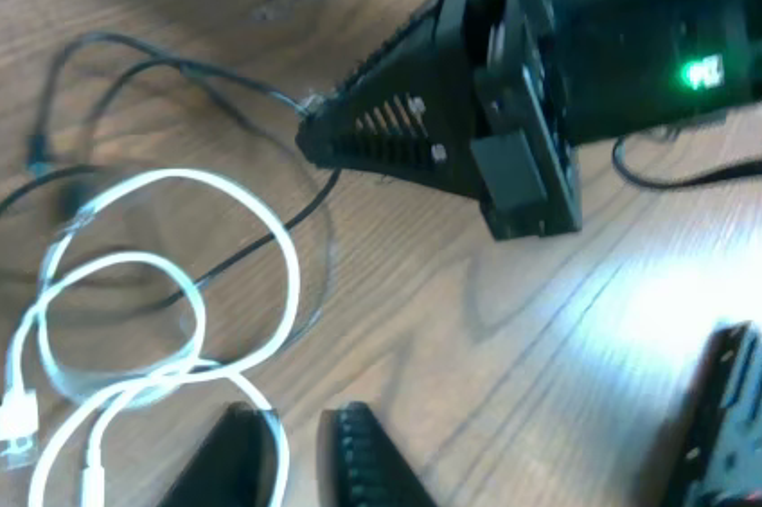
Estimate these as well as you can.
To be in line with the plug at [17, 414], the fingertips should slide 0.12 m left.
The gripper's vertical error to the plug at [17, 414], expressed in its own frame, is 0.11 m down.
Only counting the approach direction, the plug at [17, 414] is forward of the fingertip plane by 0.12 m.
